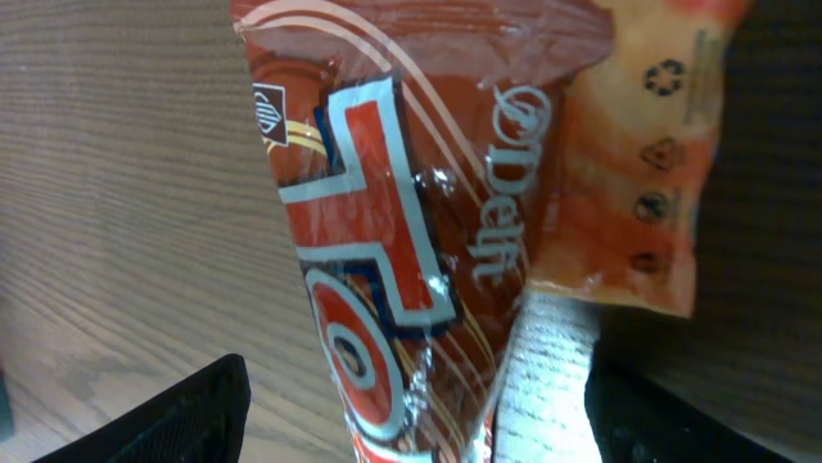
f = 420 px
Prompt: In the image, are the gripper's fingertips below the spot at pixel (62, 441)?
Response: No.

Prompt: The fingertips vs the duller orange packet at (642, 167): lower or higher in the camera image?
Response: Lower.

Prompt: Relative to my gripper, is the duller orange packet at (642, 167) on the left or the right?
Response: Right.

